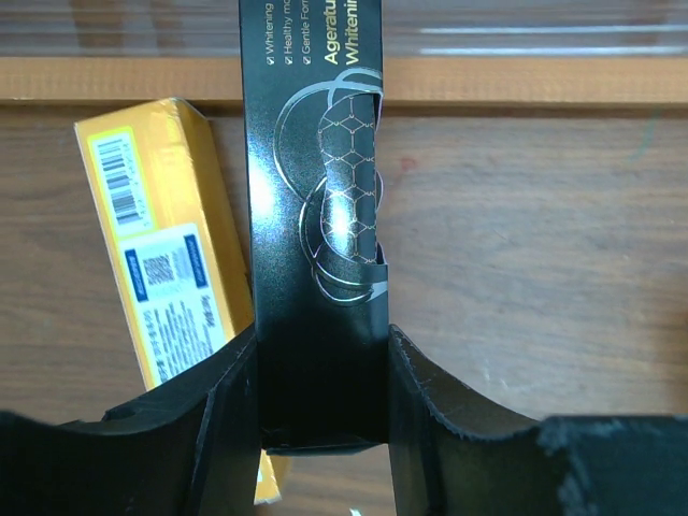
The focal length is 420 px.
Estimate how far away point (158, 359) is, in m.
0.186
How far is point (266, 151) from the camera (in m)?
0.117
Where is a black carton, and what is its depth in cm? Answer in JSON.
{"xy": [312, 53], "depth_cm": 11.5}
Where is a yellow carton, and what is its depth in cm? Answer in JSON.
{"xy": [148, 156], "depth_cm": 18.0}
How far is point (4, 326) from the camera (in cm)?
23.0
